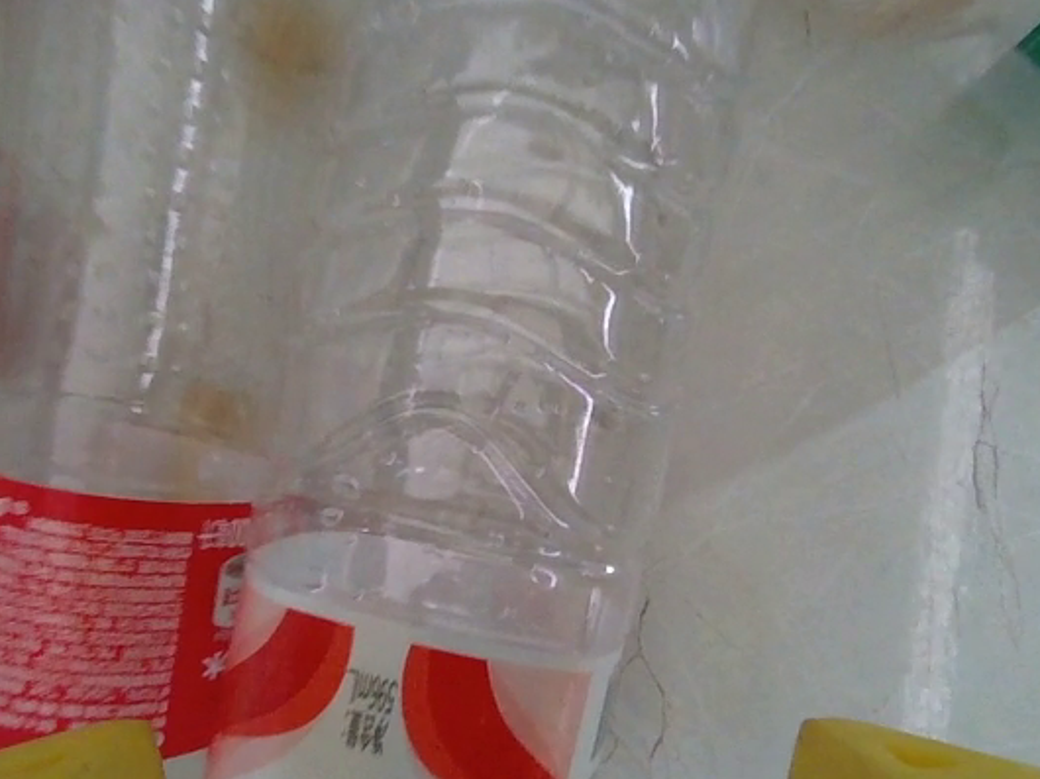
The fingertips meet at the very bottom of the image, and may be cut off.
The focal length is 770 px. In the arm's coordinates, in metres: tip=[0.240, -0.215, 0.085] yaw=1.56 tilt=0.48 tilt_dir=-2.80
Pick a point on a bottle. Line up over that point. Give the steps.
Bottle: at (526, 150)
Where the gripper would land: (485, 742)
Gap right in the image ≈ 0.000 m
Gap up in the image ≈ 0.101 m
Image right, in the arm's axes = (cos(yaw), sin(yaw)) = (cos(1.56), sin(1.56)) = (0.011, 1.000)
Image up, in the arm's axes = (-sin(yaw), cos(yaw)) = (-1.000, 0.011)
Move = gap right · image right + gap up · image up = 0.000 · (0.011, 1.000) + 0.101 · (-1.000, 0.011) = (-0.101, 0.001) m
Goal = tip + move = (0.240, -0.215) + (-0.101, 0.001) = (0.139, -0.214) m
Length of the move = √((-0.101)² + 0.001²) = 0.101 m
Already lined up (within 0.02 m)? 0.101 ≥ 0.02, so no
